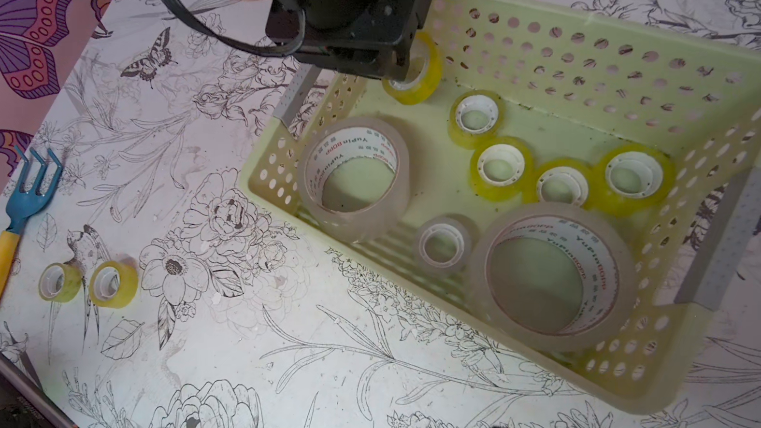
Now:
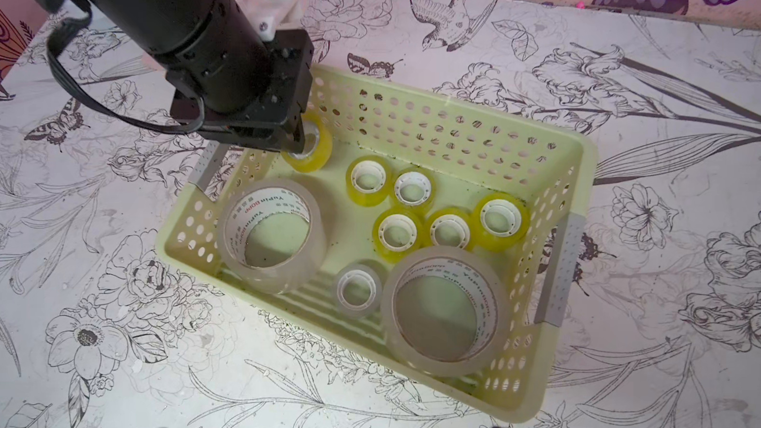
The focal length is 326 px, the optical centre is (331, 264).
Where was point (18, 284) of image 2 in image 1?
[117, 213]
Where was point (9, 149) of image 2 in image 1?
[108, 86]
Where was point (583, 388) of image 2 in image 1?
[716, 388]
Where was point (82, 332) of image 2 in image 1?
[169, 262]
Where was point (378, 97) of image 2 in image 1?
[493, 18]
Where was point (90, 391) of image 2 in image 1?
[176, 315]
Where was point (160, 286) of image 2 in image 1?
[239, 225]
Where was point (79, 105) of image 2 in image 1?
[168, 40]
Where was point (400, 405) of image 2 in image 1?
[478, 372]
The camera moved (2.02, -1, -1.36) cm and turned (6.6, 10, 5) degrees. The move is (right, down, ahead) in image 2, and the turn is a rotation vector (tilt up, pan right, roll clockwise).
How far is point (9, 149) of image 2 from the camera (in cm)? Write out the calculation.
Match in image 1: (108, 86)
Lens distortion: small, but non-square pixels can throw off triangulation
Depth by eye ≈ 42.4 cm
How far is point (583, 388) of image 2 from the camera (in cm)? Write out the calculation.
Match in image 1: (716, 388)
Lens distortion: small, but non-square pixels can throw off triangulation
Depth by eye ≈ 27.0 cm
